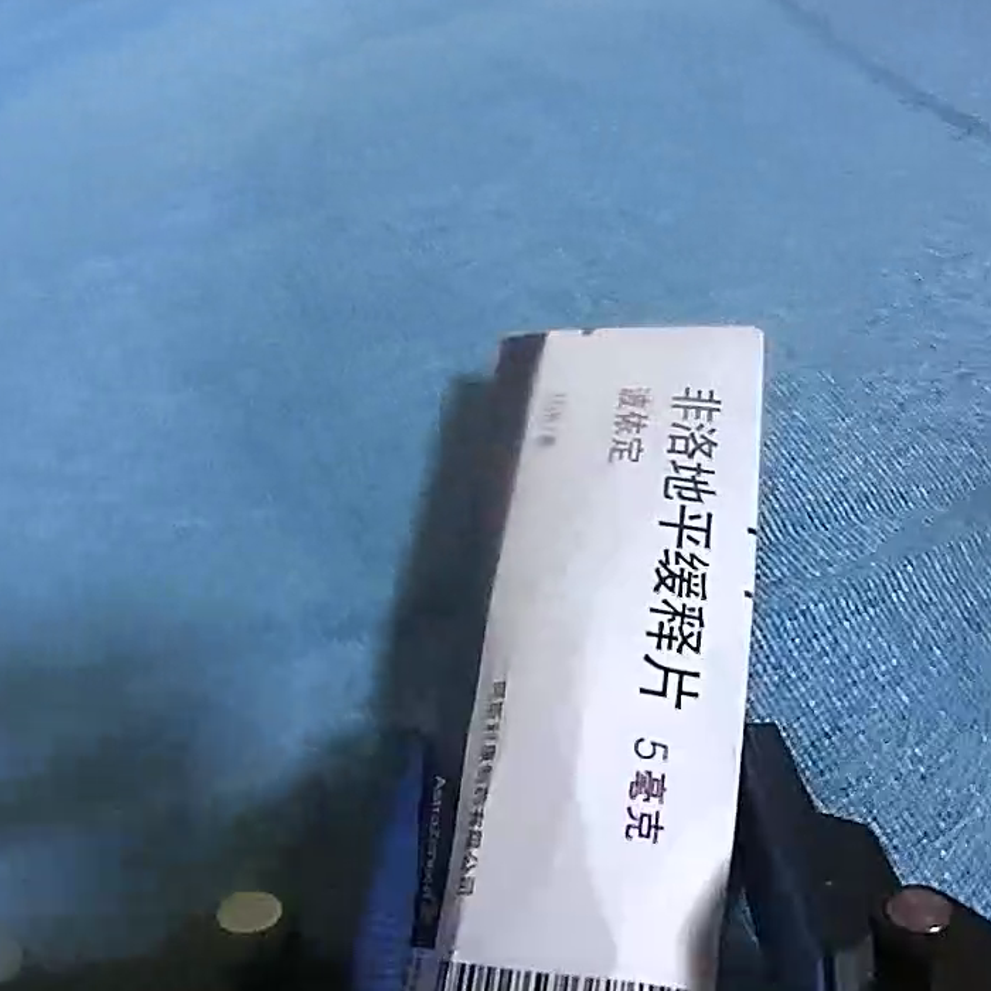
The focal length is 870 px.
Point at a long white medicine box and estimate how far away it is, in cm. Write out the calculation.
Location: (617, 690)
Edges: (466, 736), (741, 758)
Apparent span = √((741 − 466)² + (758 − 736)²) = 276 px
Real span ≈ 3.5 cm
Depth = focal length × real span ÷ apparent span = 870 × 3.5 ÷ 276 = 11.0 cm
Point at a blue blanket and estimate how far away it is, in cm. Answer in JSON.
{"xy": [79, 265], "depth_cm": 18.6}
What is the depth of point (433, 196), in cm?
19.5
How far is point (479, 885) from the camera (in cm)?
9.7
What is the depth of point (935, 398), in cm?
16.2
